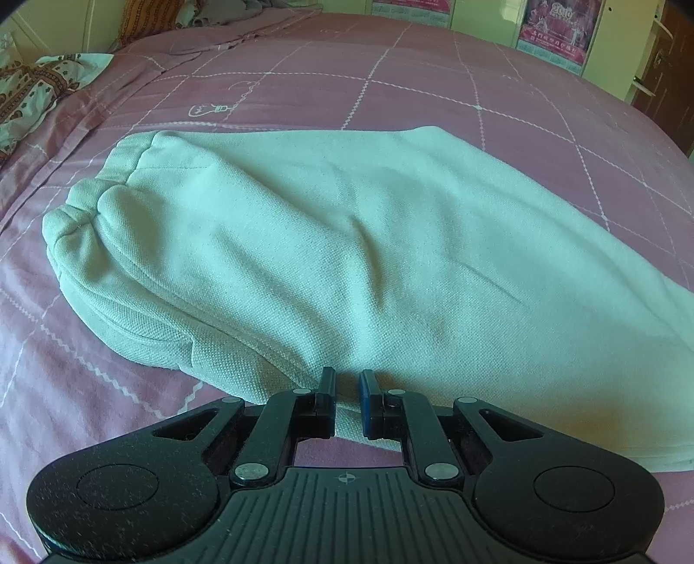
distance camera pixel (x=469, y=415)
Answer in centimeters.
8.4
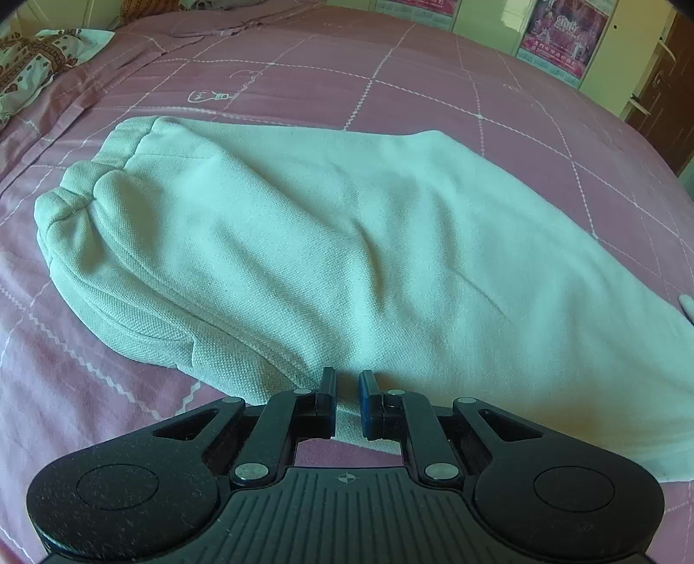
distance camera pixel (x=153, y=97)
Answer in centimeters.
32.5
